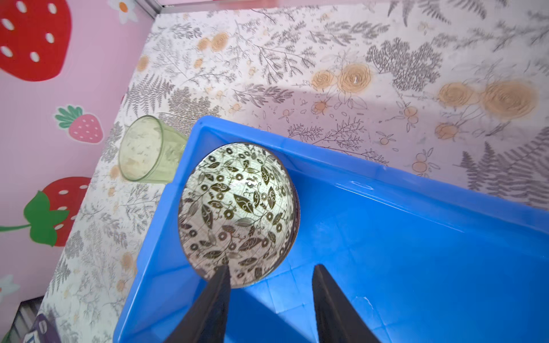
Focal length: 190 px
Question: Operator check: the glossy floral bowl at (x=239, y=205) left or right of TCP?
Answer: Pretty sure it's left.

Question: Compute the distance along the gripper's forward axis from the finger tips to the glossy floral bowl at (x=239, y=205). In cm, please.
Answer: That'd be 11.9 cm.

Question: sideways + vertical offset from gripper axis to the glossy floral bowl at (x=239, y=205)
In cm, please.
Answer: Go 3.5 cm left and 5.0 cm down.

